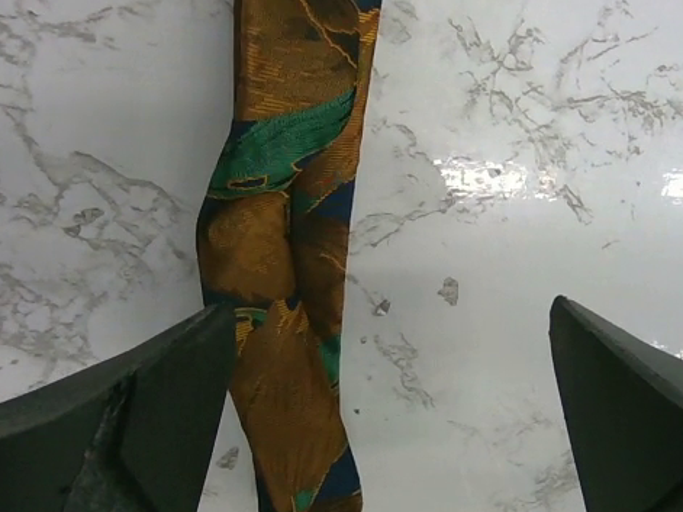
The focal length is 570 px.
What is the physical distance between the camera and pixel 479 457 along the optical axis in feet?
0.770

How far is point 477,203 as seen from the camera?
0.192m

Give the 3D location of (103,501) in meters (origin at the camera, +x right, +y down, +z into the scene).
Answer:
(-0.035, 0.036, 0.088)

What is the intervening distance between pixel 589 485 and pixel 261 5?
13.1 centimetres

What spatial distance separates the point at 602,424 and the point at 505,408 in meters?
0.122

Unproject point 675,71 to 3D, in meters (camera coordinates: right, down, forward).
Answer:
(0.113, -0.063, 0.181)

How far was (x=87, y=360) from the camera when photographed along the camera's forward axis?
0.199 meters

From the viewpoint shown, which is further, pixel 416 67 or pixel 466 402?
pixel 466 402

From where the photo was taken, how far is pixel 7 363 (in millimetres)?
197

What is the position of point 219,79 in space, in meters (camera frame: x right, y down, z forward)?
(-0.035, -0.052, 0.170)

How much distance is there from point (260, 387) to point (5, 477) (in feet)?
0.362

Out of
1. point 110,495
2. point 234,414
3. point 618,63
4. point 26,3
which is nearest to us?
point 110,495

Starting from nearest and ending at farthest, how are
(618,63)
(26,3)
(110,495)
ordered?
(110,495)
(26,3)
(618,63)

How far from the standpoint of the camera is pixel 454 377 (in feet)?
0.715

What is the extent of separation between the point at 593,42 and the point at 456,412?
14.5 cm

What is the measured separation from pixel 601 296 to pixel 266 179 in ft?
0.451

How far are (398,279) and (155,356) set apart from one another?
0.107 metres

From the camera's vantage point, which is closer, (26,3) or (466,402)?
(26,3)

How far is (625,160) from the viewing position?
0.192 metres

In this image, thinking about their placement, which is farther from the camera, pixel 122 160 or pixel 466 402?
pixel 466 402

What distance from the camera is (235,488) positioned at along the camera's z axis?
8.90 inches

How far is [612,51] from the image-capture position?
0.177 metres

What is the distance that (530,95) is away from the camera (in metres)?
0.180
